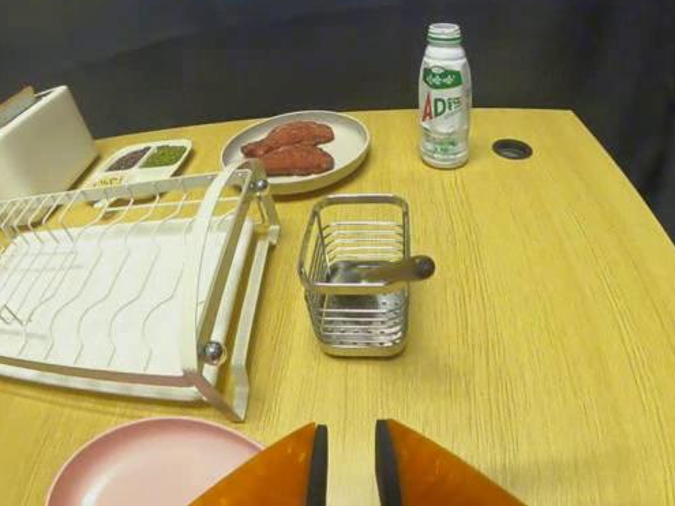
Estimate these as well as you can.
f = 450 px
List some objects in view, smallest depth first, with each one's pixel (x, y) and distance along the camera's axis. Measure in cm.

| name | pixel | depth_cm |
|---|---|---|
| metal wire basket | [345, 236] | 39.1 |
| white bottle | [445, 82] | 44.9 |
| reddish-brown food | [303, 160] | 55.2 |
| white plate | [349, 146] | 58.7 |
| reddish-brown food | [289, 134] | 60.9 |

